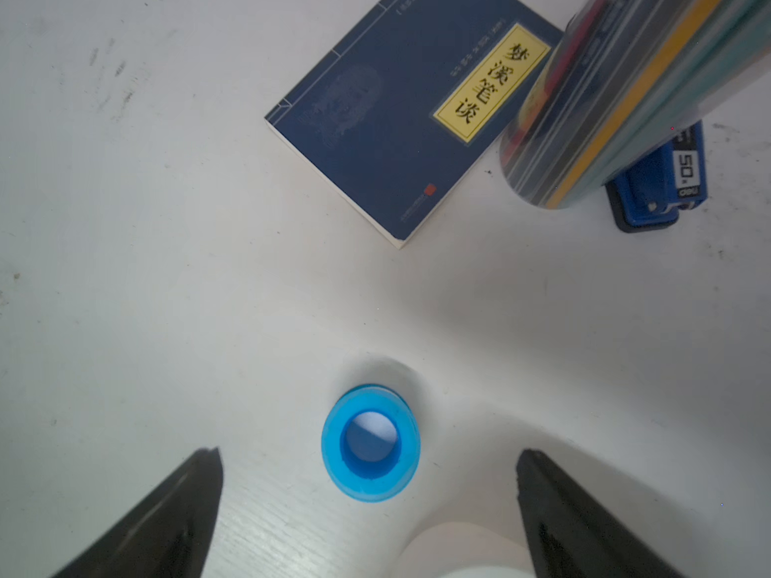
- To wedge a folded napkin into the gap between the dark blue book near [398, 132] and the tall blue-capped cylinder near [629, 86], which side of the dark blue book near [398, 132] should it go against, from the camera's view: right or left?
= right
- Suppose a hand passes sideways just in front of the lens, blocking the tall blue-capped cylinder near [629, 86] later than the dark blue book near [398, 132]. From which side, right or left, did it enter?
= left
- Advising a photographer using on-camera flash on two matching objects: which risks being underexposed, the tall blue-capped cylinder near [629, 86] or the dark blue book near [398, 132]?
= the dark blue book
